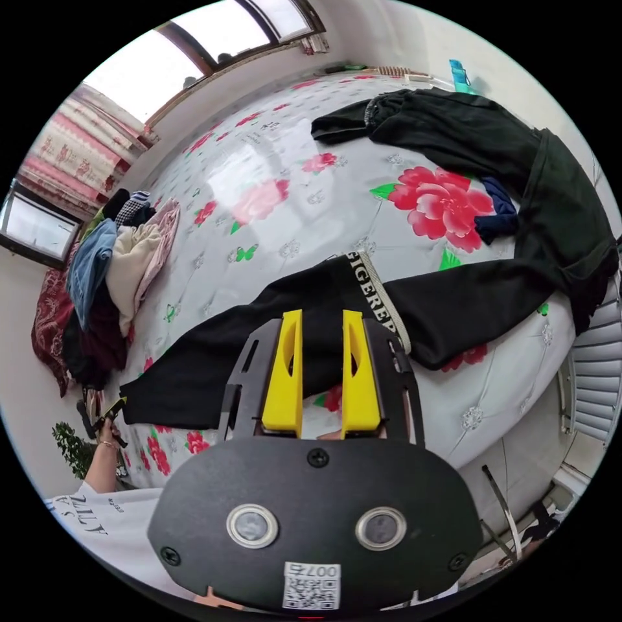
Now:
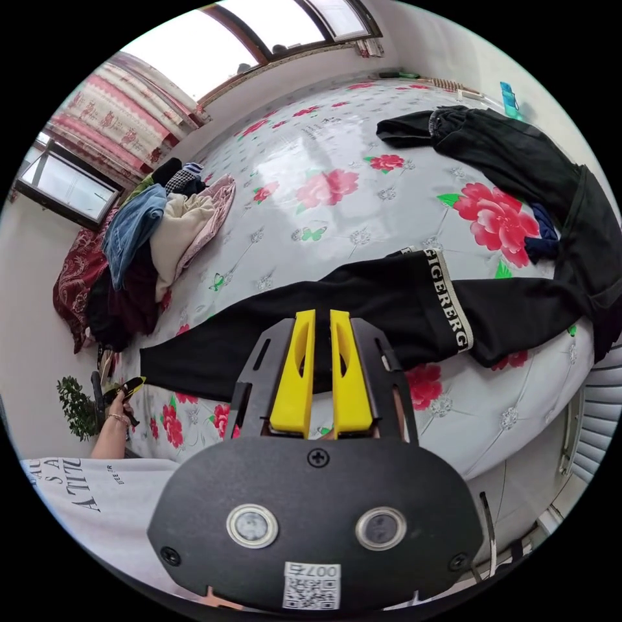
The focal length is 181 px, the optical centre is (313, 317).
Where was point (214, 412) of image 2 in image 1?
[187, 439]
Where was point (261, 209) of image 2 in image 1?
[201, 232]
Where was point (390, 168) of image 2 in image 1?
[321, 169]
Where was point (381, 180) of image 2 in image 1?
[311, 183]
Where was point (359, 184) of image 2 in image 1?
[290, 191]
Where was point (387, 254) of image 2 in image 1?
[316, 263]
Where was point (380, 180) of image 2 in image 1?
[310, 183]
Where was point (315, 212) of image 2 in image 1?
[248, 229]
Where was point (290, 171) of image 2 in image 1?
[227, 187]
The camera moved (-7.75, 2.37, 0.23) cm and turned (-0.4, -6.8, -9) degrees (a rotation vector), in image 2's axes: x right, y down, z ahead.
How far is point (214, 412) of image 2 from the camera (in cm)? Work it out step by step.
In image 1: (187, 439)
Lens distortion: too large to triangulate
Depth ~ 36.4 cm
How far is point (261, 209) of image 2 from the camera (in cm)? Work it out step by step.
In image 1: (201, 232)
Lens distortion: too large to triangulate
Depth ~ 47.1 cm
